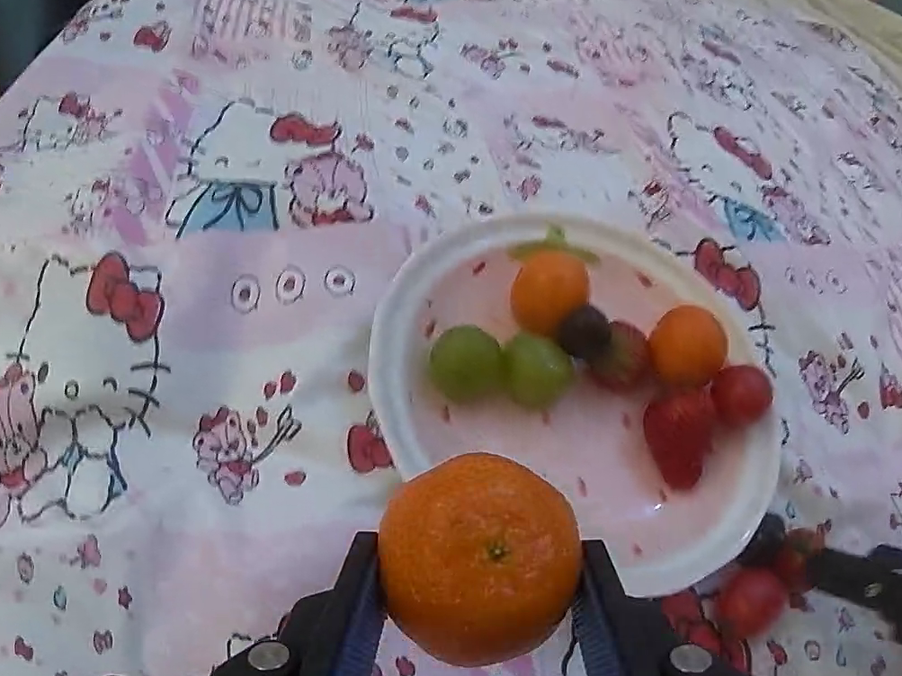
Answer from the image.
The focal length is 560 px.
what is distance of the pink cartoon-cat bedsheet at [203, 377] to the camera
~0.219 meters
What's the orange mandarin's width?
~0.041 meters
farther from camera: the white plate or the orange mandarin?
the white plate
